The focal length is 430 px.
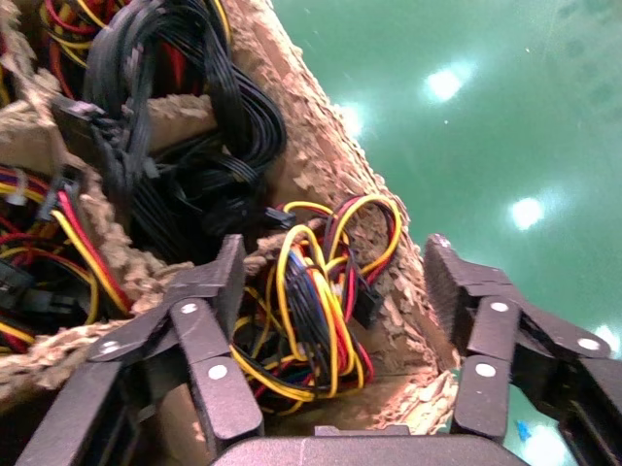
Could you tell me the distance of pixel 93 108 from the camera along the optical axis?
14.7 centimetres

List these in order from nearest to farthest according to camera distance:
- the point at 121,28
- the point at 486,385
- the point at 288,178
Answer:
the point at 486,385, the point at 121,28, the point at 288,178

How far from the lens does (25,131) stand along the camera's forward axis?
15.9 centimetres

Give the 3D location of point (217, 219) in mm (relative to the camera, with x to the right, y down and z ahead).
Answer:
(-47, -7, 212)

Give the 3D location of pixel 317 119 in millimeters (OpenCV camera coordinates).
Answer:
(3, -51, 193)

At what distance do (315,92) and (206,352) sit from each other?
0.140 meters

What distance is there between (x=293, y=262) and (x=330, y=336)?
0.034 metres

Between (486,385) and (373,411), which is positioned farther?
(373,411)

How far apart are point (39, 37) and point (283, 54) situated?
0.113m

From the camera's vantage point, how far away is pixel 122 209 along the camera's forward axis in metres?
0.160

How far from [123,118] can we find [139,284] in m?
0.063

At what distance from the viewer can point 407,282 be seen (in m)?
0.192

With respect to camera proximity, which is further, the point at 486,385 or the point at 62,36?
the point at 62,36

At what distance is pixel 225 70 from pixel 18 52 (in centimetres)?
8.4

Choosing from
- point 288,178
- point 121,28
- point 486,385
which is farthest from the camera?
point 288,178

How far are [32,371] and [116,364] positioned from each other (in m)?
0.074

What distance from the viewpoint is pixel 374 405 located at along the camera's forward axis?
18.7 cm

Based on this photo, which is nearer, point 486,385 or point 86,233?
point 486,385

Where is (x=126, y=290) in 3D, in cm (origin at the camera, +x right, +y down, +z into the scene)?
(-7.2, 2.3, 16.3)

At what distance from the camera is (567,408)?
0.318ft

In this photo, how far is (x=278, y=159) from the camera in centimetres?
21.1

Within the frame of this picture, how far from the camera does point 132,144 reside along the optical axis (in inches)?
6.15

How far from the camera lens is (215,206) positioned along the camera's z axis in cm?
21.3
